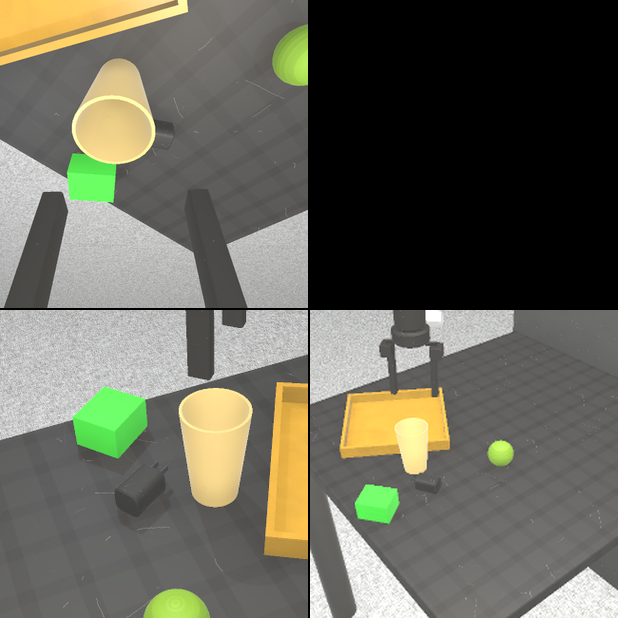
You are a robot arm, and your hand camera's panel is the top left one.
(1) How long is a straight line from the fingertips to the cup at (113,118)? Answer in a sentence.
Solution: From the end effector fingertips to the cup at (113,118) it is 14.5 centimetres.
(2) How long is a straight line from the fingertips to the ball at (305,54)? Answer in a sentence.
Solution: From the end effector fingertips to the ball at (305,54) it is 21.3 centimetres.
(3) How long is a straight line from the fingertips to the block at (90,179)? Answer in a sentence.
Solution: From the end effector fingertips to the block at (90,179) it is 20.4 centimetres.
